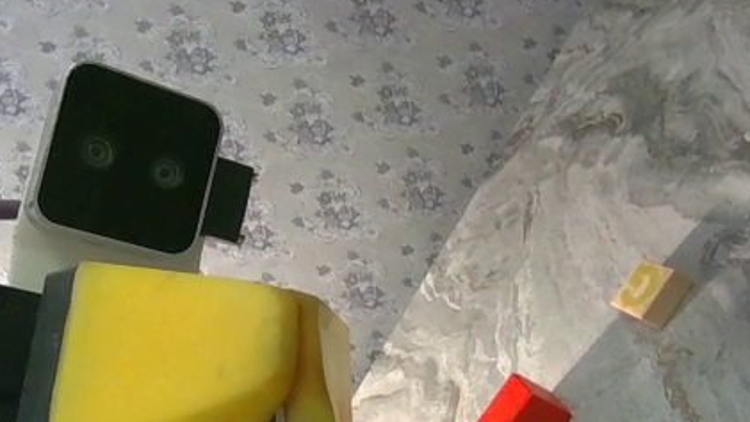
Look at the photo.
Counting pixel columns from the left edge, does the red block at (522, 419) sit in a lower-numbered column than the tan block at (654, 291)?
Yes.

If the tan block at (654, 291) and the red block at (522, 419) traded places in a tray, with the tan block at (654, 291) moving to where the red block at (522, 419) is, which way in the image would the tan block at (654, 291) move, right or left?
Left.

